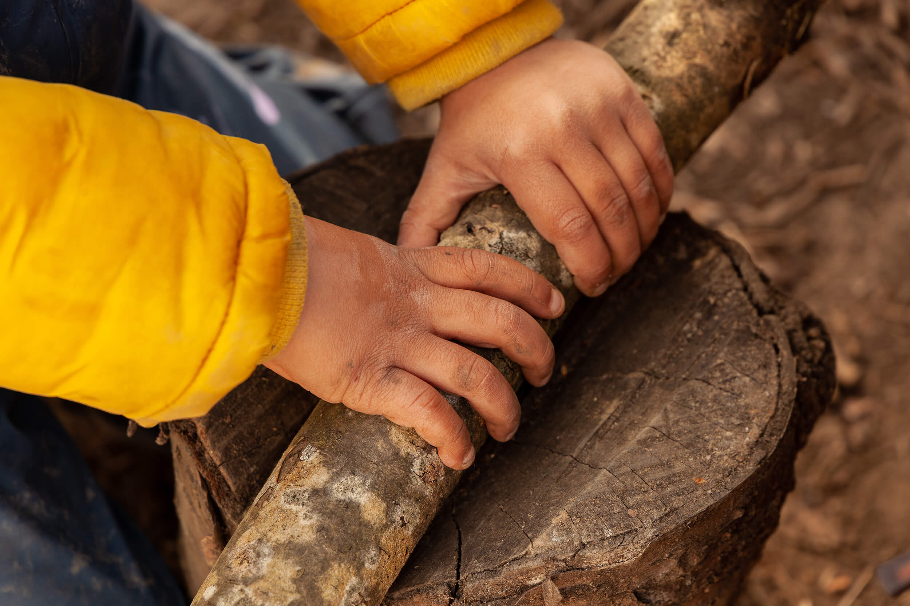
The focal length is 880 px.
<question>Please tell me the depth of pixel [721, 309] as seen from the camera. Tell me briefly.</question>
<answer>Its depth is about 17.1 inches.</answer>
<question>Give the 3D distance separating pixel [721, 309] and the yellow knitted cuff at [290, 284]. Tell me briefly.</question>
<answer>About 8.5 inches.</answer>
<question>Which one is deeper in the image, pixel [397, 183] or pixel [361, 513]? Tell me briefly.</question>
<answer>Farther: pixel [397, 183]</answer>
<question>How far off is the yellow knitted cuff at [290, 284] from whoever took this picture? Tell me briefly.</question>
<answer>13.7 inches or so.</answer>
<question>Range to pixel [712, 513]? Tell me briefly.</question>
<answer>Its depth is about 14.5 inches.</answer>
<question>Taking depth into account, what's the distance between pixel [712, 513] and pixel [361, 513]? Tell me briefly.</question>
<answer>Roughly 5.8 inches in a straight line.</answer>
